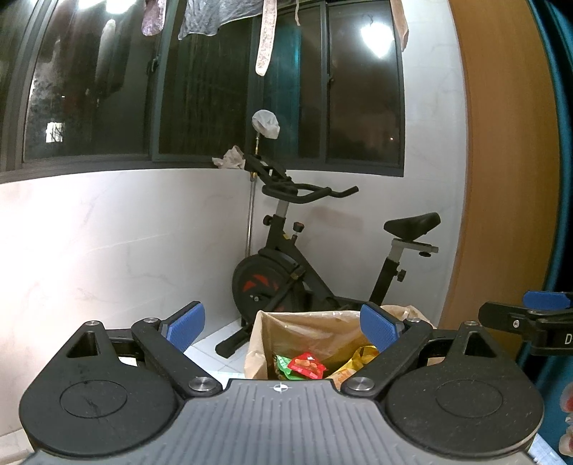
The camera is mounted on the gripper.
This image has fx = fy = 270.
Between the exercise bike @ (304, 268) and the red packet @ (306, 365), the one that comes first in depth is the red packet.
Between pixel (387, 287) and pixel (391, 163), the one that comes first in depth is pixel (387, 287).
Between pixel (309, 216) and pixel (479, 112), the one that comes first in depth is pixel (479, 112).
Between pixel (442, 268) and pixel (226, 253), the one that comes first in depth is pixel (442, 268).
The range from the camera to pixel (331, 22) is 1.28 m.
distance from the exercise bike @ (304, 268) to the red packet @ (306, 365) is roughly 0.85 m
